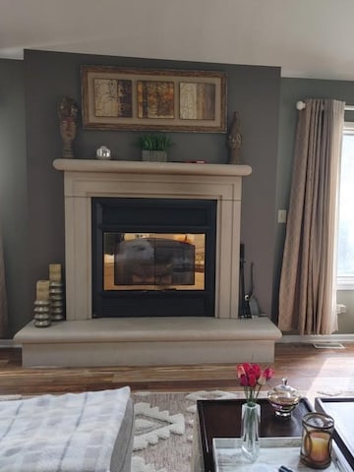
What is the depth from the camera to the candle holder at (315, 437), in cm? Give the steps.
Edges: (318, 412), (315, 468)
Real size parallel to the image plane ≈ 20.8 cm
Size in the image = √((318 − 315)² + (468 − 412)²) = 56 px
Focal length ≈ 470 px
Distance from the camera = focal length × real size / size in the image = 470 × 20.8 / 56 = 174.6 cm
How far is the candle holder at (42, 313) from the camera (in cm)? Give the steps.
Edges: (42, 299), (42, 327)
Real size parallel to the image plane ≈ 21.3 cm
Size in the image = 327 − 299 = 28 px
Distance from the camera = focal length × real size / size in the image = 470 × 21.3 / 28 = 357.5 cm
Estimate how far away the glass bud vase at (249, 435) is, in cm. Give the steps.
Edges: (251, 401), (250, 461)
Real size parallel to the image plane ≈ 22.4 cm
Size in the image = √((251 − 250)² + (461 − 401)²) = 60 px
Distance from the camera = focal length × real size / size in the image = 470 × 22.4 / 60 = 175.5 cm
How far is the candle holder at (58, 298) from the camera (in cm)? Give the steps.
Edges: (56, 281), (58, 321)
Real size parallel to the image plane ≈ 31.5 cm
Size in the image = √((58 − 56)² + (321 − 281)²) = 40 px
Distance from the camera = focal length × real size / size in the image = 470 × 31.5 / 40 = 370.1 cm
